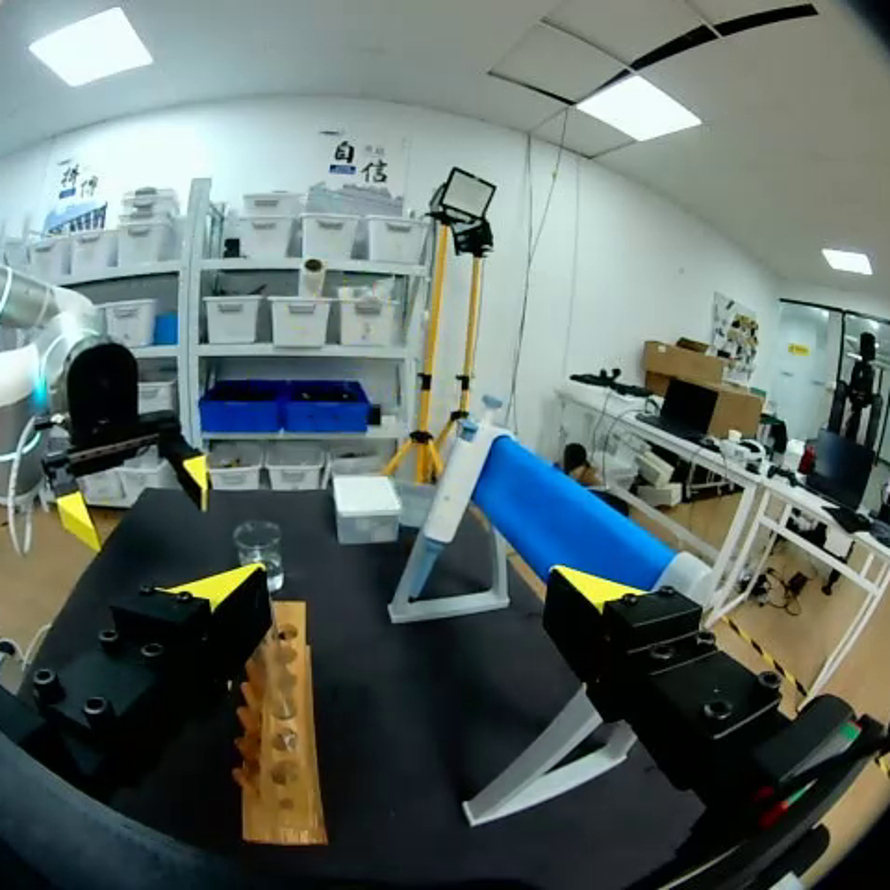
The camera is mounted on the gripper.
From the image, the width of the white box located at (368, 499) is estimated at 10.5 centimetres.
